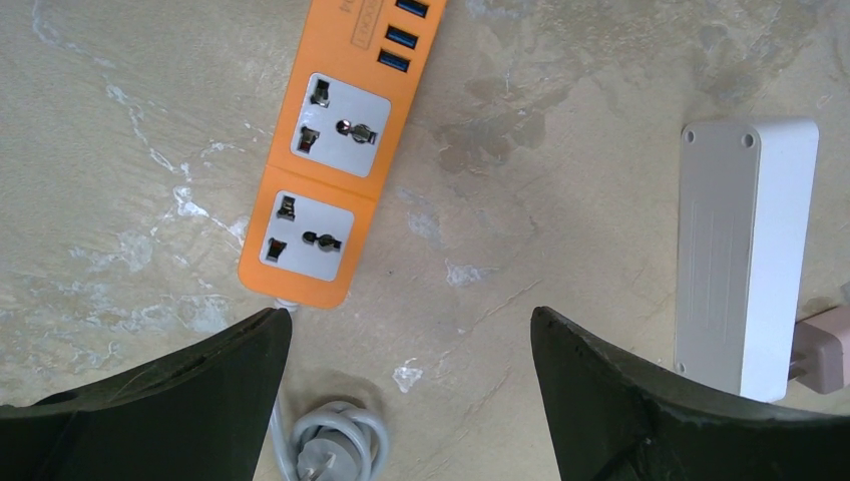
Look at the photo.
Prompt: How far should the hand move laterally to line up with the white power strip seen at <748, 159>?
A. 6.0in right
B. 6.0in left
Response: A.

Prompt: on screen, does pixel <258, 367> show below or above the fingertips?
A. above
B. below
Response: B.

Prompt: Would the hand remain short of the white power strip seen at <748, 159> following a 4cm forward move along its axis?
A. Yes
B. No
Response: A.

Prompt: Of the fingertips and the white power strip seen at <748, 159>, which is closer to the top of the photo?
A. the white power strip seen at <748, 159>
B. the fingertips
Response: A.

